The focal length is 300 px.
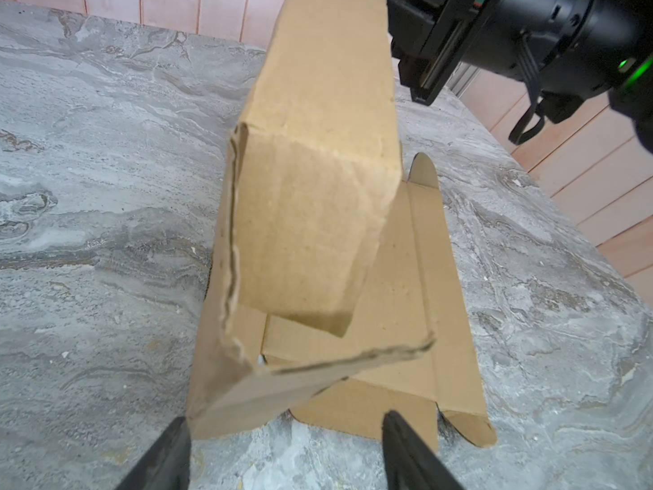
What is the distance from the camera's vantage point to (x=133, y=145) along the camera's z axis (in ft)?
0.909

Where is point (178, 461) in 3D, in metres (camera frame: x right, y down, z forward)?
(-0.040, 0.055, 0.074)

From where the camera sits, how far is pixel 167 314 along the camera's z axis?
8.16 inches

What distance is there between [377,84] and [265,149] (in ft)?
0.184

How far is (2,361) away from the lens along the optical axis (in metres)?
0.150

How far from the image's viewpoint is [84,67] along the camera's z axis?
1.003ft

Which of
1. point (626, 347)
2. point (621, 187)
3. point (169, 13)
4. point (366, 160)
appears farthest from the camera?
point (621, 187)

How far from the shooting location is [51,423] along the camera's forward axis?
0.147m

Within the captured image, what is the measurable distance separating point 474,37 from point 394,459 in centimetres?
21.5

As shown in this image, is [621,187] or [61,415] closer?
[61,415]

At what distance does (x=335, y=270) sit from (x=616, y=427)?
0.445 m

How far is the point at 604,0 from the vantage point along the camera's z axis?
20.4cm

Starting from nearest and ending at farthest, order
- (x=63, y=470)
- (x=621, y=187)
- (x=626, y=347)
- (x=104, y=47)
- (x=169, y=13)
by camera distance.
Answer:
(x=63, y=470), (x=104, y=47), (x=169, y=13), (x=626, y=347), (x=621, y=187)

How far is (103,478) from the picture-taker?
0.146 meters

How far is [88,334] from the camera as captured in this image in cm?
17.8

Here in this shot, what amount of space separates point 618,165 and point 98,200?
32.32 inches

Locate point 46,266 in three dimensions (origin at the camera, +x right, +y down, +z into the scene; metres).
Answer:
(-0.198, 0.014, 0.187)

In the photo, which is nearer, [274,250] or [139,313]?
[274,250]

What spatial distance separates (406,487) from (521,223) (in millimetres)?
551

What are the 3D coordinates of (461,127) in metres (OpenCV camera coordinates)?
(0.266, -0.220, 0.667)

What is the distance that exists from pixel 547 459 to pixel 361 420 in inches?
7.72

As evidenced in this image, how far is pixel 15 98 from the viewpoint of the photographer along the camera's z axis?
247mm

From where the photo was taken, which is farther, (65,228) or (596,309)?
(596,309)
